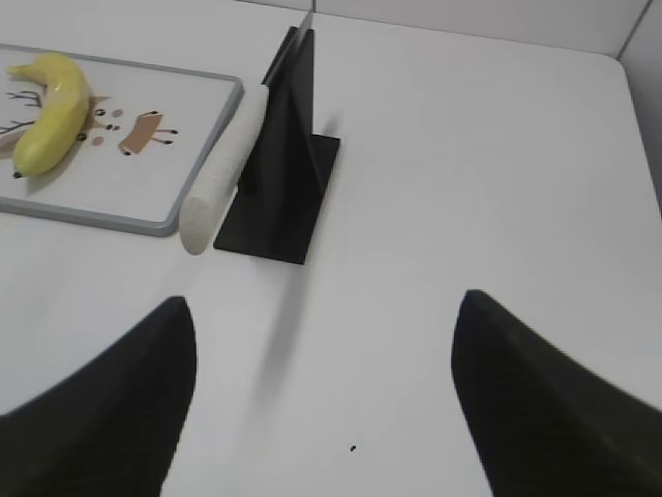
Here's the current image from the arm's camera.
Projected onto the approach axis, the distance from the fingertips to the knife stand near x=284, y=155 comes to 0.30 m.
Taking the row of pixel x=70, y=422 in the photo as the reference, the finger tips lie above it.
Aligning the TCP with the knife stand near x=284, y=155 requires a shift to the left.
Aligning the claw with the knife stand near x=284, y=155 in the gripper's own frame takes 0.03 m left and 0.04 m down.
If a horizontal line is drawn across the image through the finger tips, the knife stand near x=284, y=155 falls above it.
